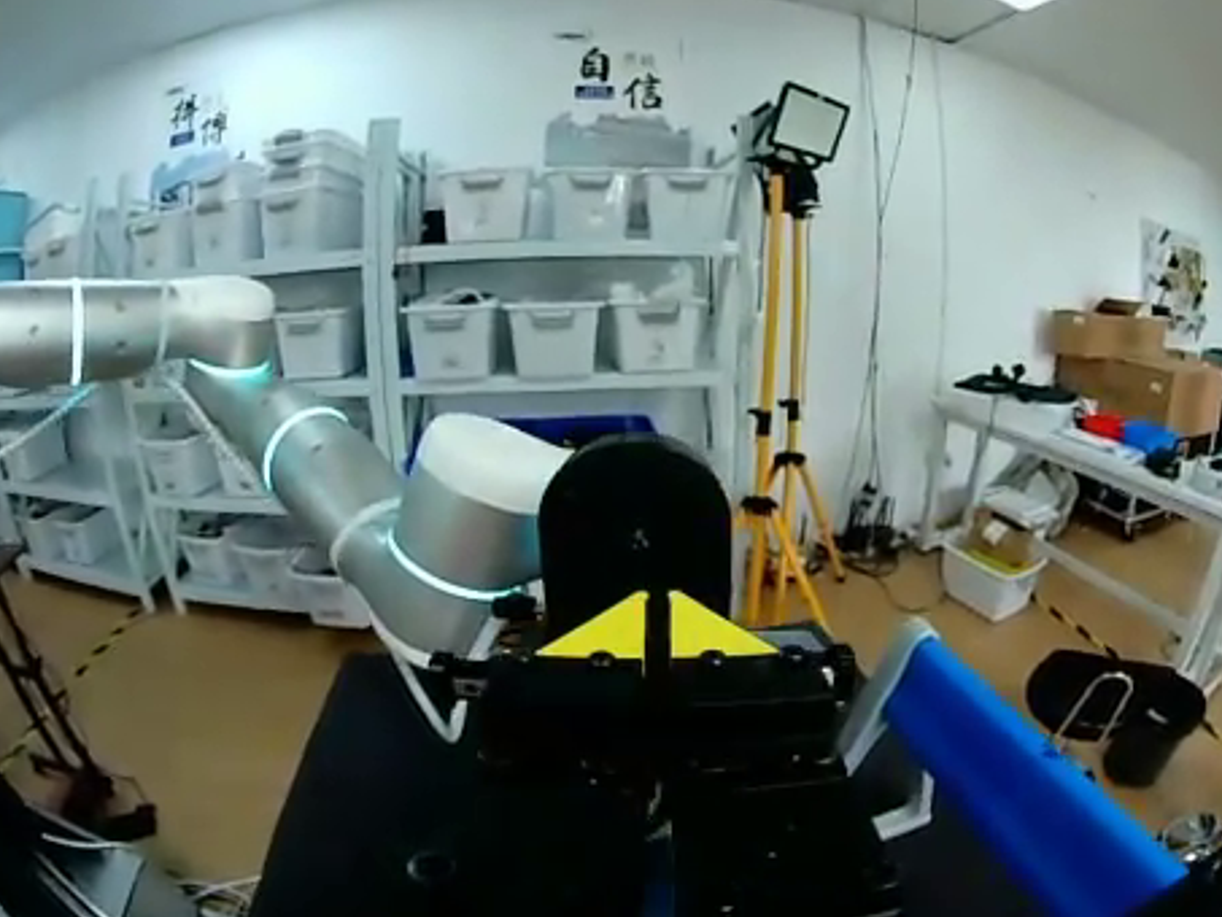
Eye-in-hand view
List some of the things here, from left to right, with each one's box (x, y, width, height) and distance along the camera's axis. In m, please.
- white plastic bin: [178, 518, 65, 67], 1.659 m
- white plastic bin: [227, 518, 70, 83], 1.660 m
- white plastic bin: [259, 170, 102, 89], 1.567 m
- white plastic bin: [275, 307, 86, 73], 1.635 m
- white plastic bin: [289, 548, 83, 80], 1.591 m
- white plastic bin: [405, 299, 94, 81], 1.623 m
- white plastic bin: [437, 170, 94, 73], 1.614 m
- white plastic bin: [502, 302, 102, 78], 1.665 m
- white plastic bin: [545, 170, 86, 70], 1.711 m
- white plastic bin: [610, 299, 94, 73], 1.741 m
- white plastic bin: [642, 170, 92, 73], 1.746 m
- yellow tripod: [742, 165, 102, 463], 1.813 m
- white plastic bin: [941, 534, 106, 89], 1.815 m
- cardboard box: [1049, 299, 119, 60], 2.444 m

